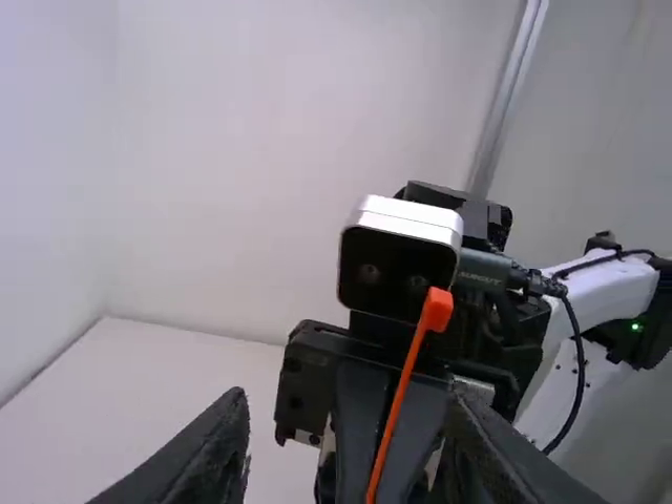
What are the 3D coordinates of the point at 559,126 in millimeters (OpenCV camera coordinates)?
(463, -280, 879)

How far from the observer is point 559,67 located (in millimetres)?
839

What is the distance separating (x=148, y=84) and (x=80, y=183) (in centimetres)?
24.1

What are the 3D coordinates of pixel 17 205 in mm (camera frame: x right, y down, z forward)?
(-508, -79, 629)

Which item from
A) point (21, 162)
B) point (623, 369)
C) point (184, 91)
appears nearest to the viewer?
point (623, 369)

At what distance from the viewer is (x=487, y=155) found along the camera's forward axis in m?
0.883

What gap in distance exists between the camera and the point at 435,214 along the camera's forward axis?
147mm

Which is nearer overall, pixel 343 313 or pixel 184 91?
pixel 184 91

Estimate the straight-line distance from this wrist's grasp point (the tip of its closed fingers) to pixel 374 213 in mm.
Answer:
70

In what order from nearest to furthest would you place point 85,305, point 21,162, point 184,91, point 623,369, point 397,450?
point 397,450
point 623,369
point 21,162
point 184,91
point 85,305

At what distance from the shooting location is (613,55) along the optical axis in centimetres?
83.4

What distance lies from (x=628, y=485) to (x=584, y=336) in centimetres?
90.0

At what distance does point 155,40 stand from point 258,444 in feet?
2.603

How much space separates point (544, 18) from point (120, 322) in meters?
1.128

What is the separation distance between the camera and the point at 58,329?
2.629 feet

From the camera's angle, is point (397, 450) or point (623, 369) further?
point (623, 369)

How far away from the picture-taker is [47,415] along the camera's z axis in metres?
0.659

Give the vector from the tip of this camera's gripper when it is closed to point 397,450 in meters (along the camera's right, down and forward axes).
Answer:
(0.017, 0.029, 0.038)

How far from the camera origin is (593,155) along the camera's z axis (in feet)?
2.963

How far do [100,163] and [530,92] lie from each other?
91.4cm

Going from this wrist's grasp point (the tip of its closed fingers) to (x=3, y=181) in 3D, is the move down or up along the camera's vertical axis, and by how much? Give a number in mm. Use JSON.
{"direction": "up", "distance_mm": 144}

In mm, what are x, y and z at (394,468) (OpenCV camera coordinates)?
(15, 67, 127)

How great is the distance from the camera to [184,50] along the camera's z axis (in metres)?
0.814

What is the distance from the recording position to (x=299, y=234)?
0.941 metres

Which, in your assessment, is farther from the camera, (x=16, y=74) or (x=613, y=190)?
(x=613, y=190)

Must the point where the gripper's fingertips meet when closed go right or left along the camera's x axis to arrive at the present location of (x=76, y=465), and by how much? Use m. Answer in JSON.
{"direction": "left", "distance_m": 0.389}

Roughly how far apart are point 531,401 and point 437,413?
38.0cm
